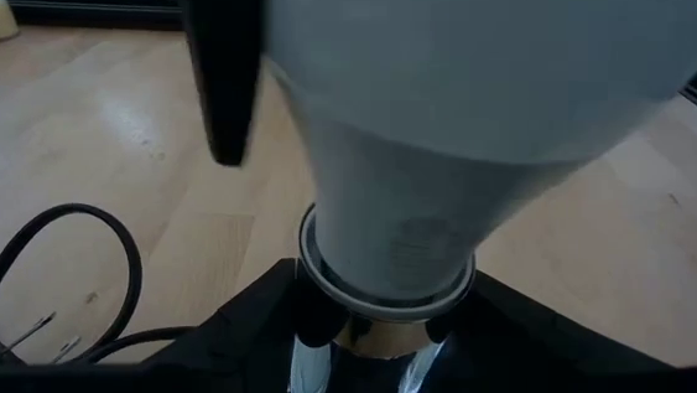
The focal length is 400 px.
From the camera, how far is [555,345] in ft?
0.206

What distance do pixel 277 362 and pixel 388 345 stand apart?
0.087 feet

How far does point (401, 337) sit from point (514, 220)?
0.145 metres

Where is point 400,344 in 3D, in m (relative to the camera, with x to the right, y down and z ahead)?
(0.012, 0.034, 0.091)

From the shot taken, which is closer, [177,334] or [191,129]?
[177,334]

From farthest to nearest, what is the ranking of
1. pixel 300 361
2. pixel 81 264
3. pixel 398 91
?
pixel 81 264 → pixel 300 361 → pixel 398 91

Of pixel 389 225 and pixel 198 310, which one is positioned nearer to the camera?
pixel 389 225

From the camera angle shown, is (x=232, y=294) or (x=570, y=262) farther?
(x=570, y=262)

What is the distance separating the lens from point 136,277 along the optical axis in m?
0.167

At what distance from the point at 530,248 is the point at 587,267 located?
0.083ft

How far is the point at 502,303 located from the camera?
0.259 feet

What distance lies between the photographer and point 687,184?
249 millimetres

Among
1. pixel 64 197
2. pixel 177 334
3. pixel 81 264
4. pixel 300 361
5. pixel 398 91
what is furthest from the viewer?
pixel 64 197

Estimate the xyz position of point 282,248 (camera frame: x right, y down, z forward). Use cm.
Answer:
(-3.1, 2.5, 18.8)

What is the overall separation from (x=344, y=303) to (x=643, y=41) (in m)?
0.060

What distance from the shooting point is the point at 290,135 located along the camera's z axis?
0.889 ft

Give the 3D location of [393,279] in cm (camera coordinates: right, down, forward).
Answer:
(0.8, 1.5, 7.4)

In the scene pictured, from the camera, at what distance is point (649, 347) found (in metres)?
0.154

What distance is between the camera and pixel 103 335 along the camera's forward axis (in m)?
0.145

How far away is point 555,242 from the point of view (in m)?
0.200

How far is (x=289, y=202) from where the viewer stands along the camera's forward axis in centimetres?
21.5

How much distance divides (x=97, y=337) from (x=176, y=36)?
0.355 m

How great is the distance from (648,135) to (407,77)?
330mm
